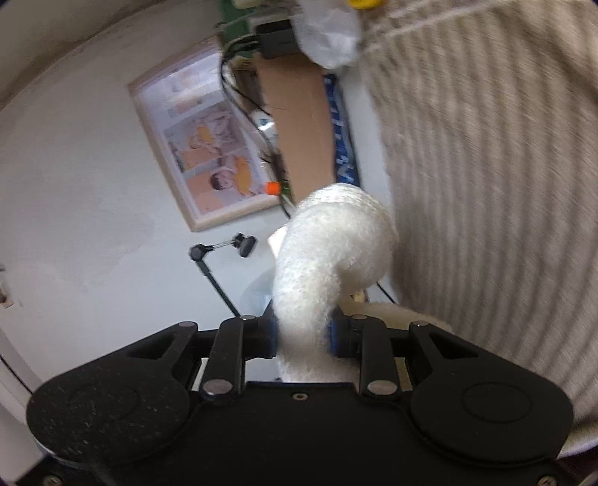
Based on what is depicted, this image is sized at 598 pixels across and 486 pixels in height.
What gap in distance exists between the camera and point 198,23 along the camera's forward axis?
0.431 meters

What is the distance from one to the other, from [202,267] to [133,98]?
15.53 inches

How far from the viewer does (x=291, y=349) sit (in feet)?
0.337

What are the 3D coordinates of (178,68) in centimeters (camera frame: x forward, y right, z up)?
(43.5, -24.1, 34.5)

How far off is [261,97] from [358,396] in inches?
20.26

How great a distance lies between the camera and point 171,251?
638 millimetres

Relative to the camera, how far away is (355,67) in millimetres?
267

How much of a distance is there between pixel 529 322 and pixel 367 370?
0.507 ft

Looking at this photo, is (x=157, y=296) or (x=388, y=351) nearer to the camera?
(x=388, y=351)

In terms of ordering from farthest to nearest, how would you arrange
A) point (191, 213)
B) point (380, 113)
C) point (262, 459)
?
1. point (191, 213)
2. point (380, 113)
3. point (262, 459)

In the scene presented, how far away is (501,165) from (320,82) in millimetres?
329

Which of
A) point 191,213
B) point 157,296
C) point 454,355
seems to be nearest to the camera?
point 454,355

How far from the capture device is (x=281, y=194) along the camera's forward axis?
46.0cm

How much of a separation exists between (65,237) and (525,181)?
867mm

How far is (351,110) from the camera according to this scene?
0.330m

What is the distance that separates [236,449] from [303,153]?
42.0cm

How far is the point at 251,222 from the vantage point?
2.113 ft

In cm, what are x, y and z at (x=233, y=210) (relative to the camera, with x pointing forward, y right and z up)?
(59.1, -14.6, 6.9)

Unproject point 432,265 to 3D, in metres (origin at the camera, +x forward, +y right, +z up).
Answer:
(0.259, 0.133, -0.024)

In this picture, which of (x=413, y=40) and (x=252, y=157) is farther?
(x=252, y=157)

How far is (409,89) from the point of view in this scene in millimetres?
189

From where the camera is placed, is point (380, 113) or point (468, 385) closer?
point (468, 385)

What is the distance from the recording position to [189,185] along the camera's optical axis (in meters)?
0.563
